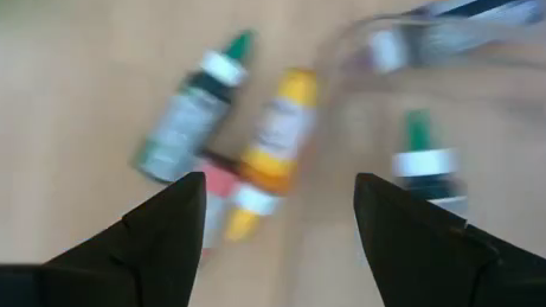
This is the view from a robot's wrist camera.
Query: How wide must the gripper open to fit around the yellow bottle? A rough figure will do. Use a full sentence.
Result: The estimated width of the yellow bottle is 31 millimetres.
Query: Estimate the actual length of the yellow bottle. A rough figure will do. Use a full sentence.
Result: Judging from the image, the yellow bottle is about 119 millimetres long.
Query: Any idea how far the yellow bottle @ (268, 160) is from the green cap @ (238, 49)? A rough figure will do. Use a full sentence.
Result: The vector from the yellow bottle @ (268, 160) to the green cap @ (238, 49) has a length of 79 millimetres.
Query: Distance of the green cap @ (238, 49) from the lens? A rough figure will do. Use a full sentence.
Result: From the viewpoint of this photo, the green cap @ (238, 49) is 263 millimetres away.
